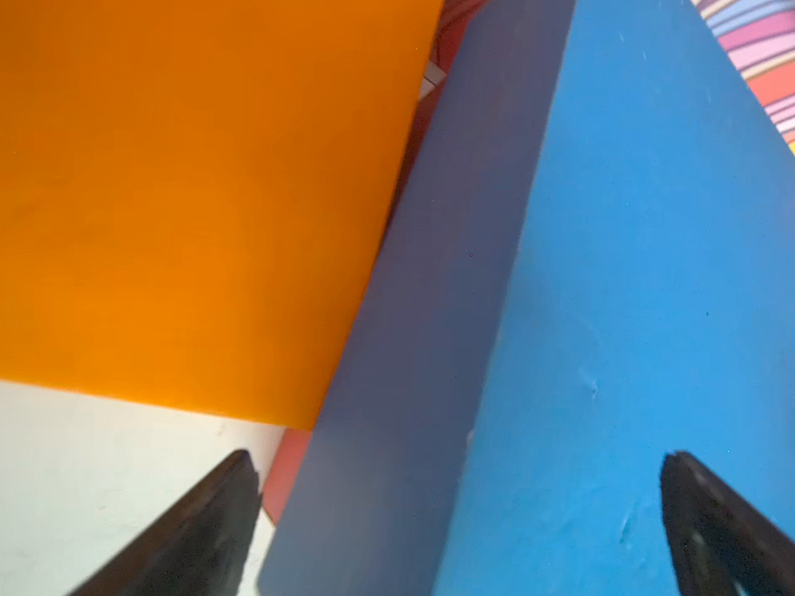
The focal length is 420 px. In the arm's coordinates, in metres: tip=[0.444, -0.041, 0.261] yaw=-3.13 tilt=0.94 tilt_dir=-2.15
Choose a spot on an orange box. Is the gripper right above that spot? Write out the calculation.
Orange box: pixel (143, 51)
Going straight down, the gripper lands at: (288, 416)
Offset right in the picture ≈ -0.077 m
Offset up in the picture ≈ 0.147 m
Picture right, in the arm's axes = (cos(yaw), sin(yaw)) = (cos(-3.13), sin(-3.13)) = (-1.000, -0.012)
Picture up, in the arm's axes = (-sin(yaw), cos(yaw)) = (0.012, -1.000)
Move = offset right · picture right + offset up · picture up = -0.077 · (-1.000, -0.012) + 0.147 · (0.012, -1.000) = (0.079, -0.146) m
New position = tip + move = (0.444, -0.041) + (0.079, -0.146) = (0.523, -0.187) m
Distance to move = √(0.079² + (-0.146)²) = 0.166 m
Lined up (within 0.02 m)? 0.166 ≥ 0.02, so no
